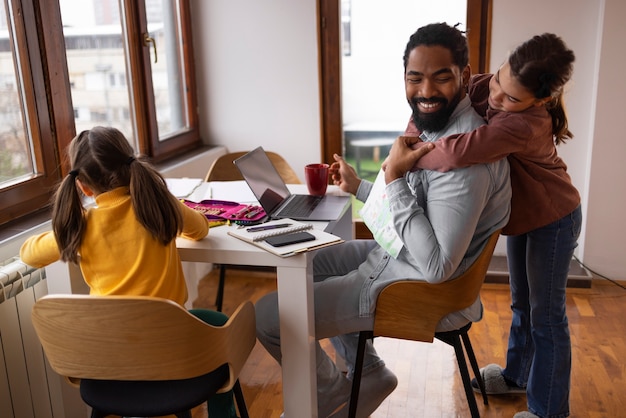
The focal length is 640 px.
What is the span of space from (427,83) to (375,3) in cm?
172

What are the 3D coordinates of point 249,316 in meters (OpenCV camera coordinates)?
(-0.17, 0.29, 1.72)

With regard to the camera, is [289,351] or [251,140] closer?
[289,351]

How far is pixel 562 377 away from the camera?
2029mm

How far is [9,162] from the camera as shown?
2.33 m

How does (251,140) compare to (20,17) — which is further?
(251,140)

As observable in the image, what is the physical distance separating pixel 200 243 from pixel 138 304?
1.54ft

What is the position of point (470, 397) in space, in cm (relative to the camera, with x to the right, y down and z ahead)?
(48, 58, 195)

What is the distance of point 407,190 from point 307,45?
74.9 inches

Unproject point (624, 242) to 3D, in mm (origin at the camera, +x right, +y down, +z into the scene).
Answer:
(1586, 171, 3244)

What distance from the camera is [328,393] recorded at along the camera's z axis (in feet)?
6.53

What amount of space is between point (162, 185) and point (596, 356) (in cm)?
193

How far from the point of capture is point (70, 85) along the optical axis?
260 centimetres

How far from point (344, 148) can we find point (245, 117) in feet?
1.94

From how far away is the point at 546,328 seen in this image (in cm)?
202

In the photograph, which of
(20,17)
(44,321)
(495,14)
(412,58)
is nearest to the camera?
(44,321)

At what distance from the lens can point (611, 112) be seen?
3104mm

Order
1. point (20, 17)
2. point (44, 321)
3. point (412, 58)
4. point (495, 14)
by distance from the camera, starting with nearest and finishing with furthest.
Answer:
point (44, 321) < point (412, 58) < point (20, 17) < point (495, 14)

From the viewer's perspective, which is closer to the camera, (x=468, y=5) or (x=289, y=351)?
(x=289, y=351)

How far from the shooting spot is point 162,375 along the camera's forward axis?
1472 mm

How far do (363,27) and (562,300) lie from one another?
194cm

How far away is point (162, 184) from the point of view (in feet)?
5.40

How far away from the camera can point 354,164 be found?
3.65 m
